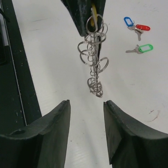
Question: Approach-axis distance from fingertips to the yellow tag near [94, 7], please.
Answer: The yellow tag near [94, 7]: 5 centimetres.

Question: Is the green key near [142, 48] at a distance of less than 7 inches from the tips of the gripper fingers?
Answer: Nope

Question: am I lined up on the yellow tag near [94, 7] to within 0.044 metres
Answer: Nope

